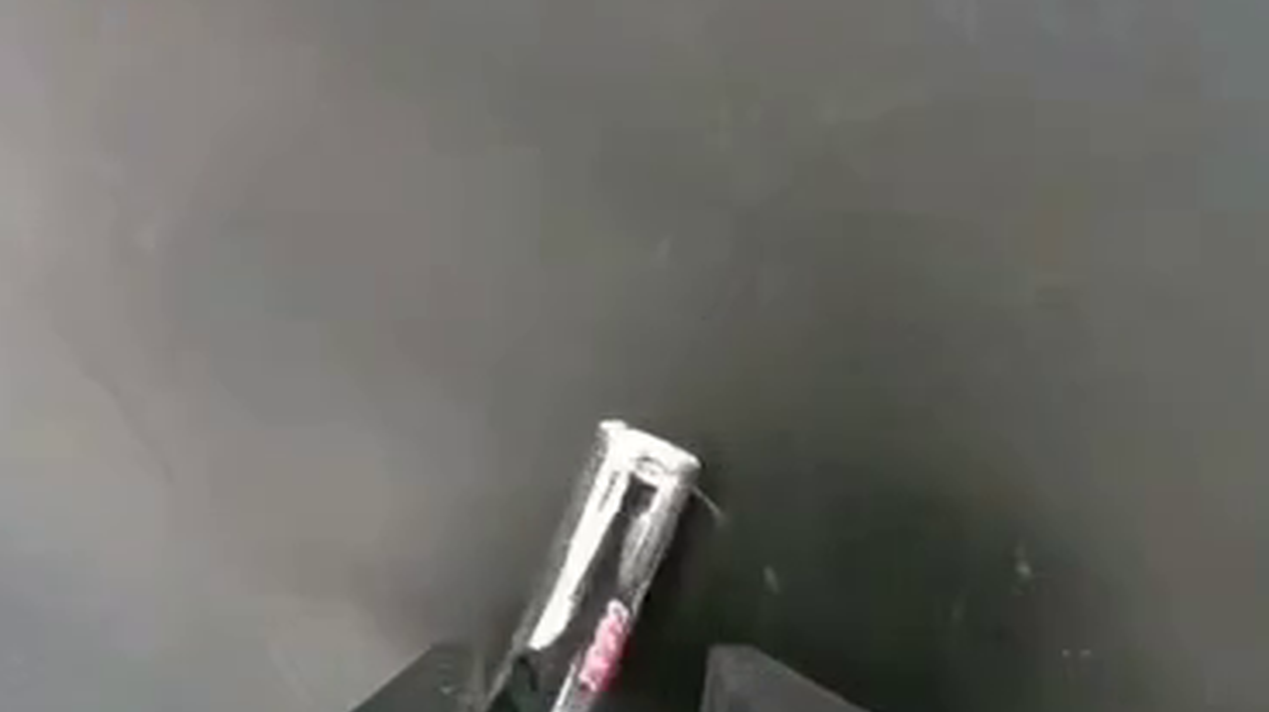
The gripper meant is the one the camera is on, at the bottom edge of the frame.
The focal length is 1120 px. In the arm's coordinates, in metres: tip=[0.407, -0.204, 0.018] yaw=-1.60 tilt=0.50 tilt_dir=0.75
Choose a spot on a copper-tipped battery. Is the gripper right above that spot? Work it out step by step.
Copper-tipped battery: pixel (548, 682)
Spot straight below the gripper: (606, 701)
Offset right in the image ~ -0.006 m
Offset up in the image ~ 0.002 m
Image right, in the arm's axes = (cos(yaw), sin(yaw)) = (cos(-1.60), sin(-1.60)) = (-0.029, -1.000)
Image up, in the arm's axes = (-sin(yaw), cos(yaw)) = (1.000, -0.029)
Move = offset right * image right + offset up * image up = -0.006 * (-0.029, -1.000) + 0.002 * (1.000, -0.029) = (0.002, 0.006) m
Goal = tip + move = (0.407, -0.204) + (0.002, 0.006) = (0.409, -0.198) m
Length of the move = sqrt(0.002**2 + 0.006**2) = 0.006 m
Lined up (within 0.02 m)? 0.006 < 0.02, so yes
